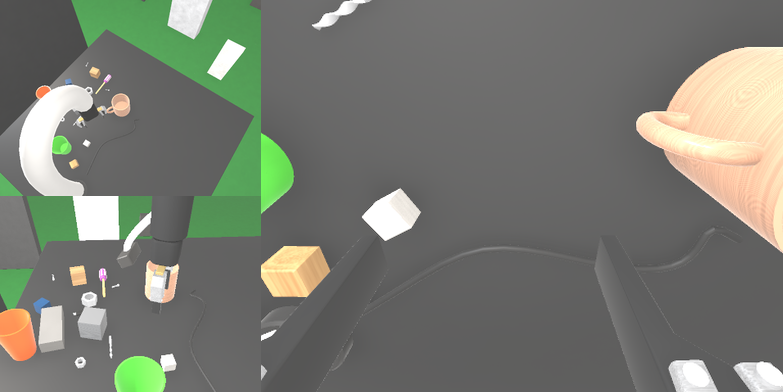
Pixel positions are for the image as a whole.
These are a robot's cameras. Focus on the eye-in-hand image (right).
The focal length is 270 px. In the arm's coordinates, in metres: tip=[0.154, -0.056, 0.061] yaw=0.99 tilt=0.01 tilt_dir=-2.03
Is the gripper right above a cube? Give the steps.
Cube: pixel (295, 271)
Spot straight below the gripper: (505, 154)
Offset right in the image ≈ -0.164 m
Offset up in the image ≈ -0.086 m
Image right, in the arm's axes = (cos(yaw), sin(yaw)) = (cos(0.99), sin(0.99)) = (0.549, 0.836)
Image up, in the arm's axes = (-sin(yaw), cos(yaw)) = (-0.836, 0.549)
Move = offset right · image right + offset up · image up = -0.164 · (0.549, 0.836) + (-0.086) · (-0.836, 0.549) = (-0.018, -0.184) m
Target = tip + move = (0.154, -0.056) + (-0.018, -0.184) = (0.136, -0.240) m
Length of the move = √((-0.018)² + (-0.184)²) = 0.185 m
Lined up (within 0.02 m)? 0.185 ≥ 0.02, so no
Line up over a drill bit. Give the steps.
Drill bit: pixel (342, 10)
Spot straight below the gripper: (505, 154)
Offset right in the image ≈ -0.089 m
Offset up in the image ≈ 0.084 m
Image right, in the arm's axes = (cos(yaw), sin(yaw)) = (cos(0.99), sin(0.99)) = (0.549, 0.836)
Image up, in the arm's axes = (-sin(yaw), cos(yaw)) = (-0.836, 0.549)
Move = offset right · image right + offset up · image up = -0.089 · (0.549, 0.836) + 0.084 · (-0.836, 0.549) = (-0.119, -0.028) m
Target = tip + move = (0.154, -0.056) + (-0.119, -0.028) = (0.035, -0.084) m
Length of the move = √((-0.119)² + (-0.028)²) = 0.122 m
Lined up before the move (within 0.02 m)? 0.122 ≥ 0.02, so no
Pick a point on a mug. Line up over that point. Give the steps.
Mug: pixel (735, 112)
Spot straight below the gripper: (505, 154)
Offset right in the image ≈ 0.110 m
Offset up in the image ≈ 0.042 m
Image right, in the arm's axes = (cos(yaw), sin(yaw)) = (cos(0.99), sin(0.99)) = (0.549, 0.836)
Image up, in the arm's axes = (-sin(yaw), cos(yaw)) = (-0.836, 0.549)
Move = offset right · image right + offset up · image up = 0.110 · (0.549, 0.836) + 0.042 · (-0.836, 0.549) = (0.025, 0.115) m
Target = tip + move = (0.154, -0.056) + (0.025, 0.115) = (0.179, 0.059) m
Length of the move = √(0.025² + 0.115²) = 0.118 m
Lined up before the move (within 0.02 m)? 0.118 ≥ 0.02, so no
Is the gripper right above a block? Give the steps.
Block: pixel (392, 214)
Spot straight below the gripper: (505, 154)
Offset right in the image ≈ -0.080 m
Offset up in the image ≈ -0.037 m
Image right, in the arm's axes = (cos(yaw), sin(yaw)) = (cos(0.99), sin(0.99)) = (0.549, 0.836)
Image up, in the arm's axes = (-sin(yaw), cos(yaw)) = (-0.836, 0.549)
Move = offset right · image right + offset up · image up = -0.080 · (0.549, 0.836) + (-0.037) · (-0.836, 0.549) = (-0.013, -0.087) m
Target = tip + move = (0.154, -0.056) + (-0.013, -0.087) = (0.141, -0.143) m
Length of the move = √((-0.013)² + (-0.087)²) = 0.088 m
Lined up (within 0.02 m)? 0.088 ≥ 0.02, so no
